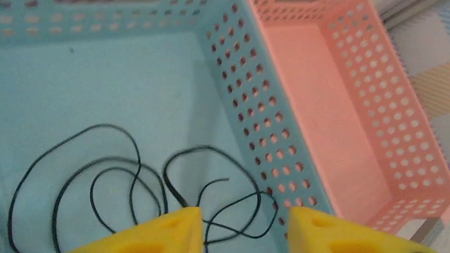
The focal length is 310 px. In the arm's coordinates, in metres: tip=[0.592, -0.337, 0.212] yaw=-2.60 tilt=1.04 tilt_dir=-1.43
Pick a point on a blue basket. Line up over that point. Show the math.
Blue basket: pixel (232, 44)
Spot straight below the gripper: (113, 244)
Offset right in the image ≈ 0.064 m
Offset up in the image ≈ 0.170 m
Image right, in the arm's axes = (cos(yaw), sin(yaw)) = (cos(-2.60), sin(-2.60)) = (-0.857, -0.516)
Image up, in the arm's axes = (-sin(yaw), cos(yaw)) = (0.516, -0.857)
Move = offset right × image right + offset up × image up = 0.064 × (-0.857, -0.516) + 0.170 × (0.516, -0.857) = (0.033, -0.179) m
New position = tip + move = (0.592, -0.337) + (0.033, -0.179) = (0.625, -0.516) m
Distance to move = √(0.033² + (-0.179)²) = 0.182 m
Lined up already (within 0.02 m)? 0.182 ≥ 0.02, so no
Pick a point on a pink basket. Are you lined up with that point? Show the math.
Pink basket: pixel (341, 74)
Spot straight below the gripper: (113, 244)
Offset right in the image ≈ 0.267 m
Offset up in the image ≈ 0.226 m
Image right, in the arm's axes = (cos(yaw), sin(yaw)) = (cos(-2.60), sin(-2.60)) = (-0.857, -0.516)
Image up, in the arm's axes = (-sin(yaw), cos(yaw)) = (0.516, -0.857)
Move = offset right × image right + offset up × image up = 0.267 × (-0.857, -0.516) + 0.226 × (0.516, -0.857) = (-0.112, -0.331) m
New position = tip + move = (0.592, -0.337) + (-0.112, -0.331) = (0.480, -0.668) m
Distance to move = √((-0.112)² + (-0.331)²) = 0.349 m
Lined up (within 0.02 m)? 0.349 ≥ 0.02, so no
